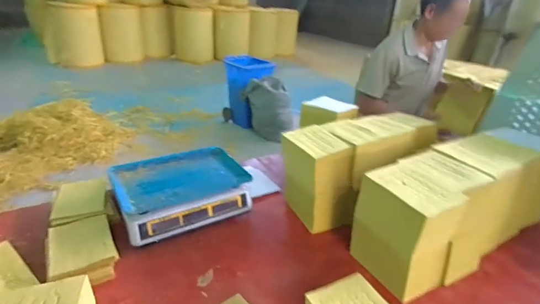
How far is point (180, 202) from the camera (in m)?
0.829
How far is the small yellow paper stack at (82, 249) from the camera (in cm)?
69.1
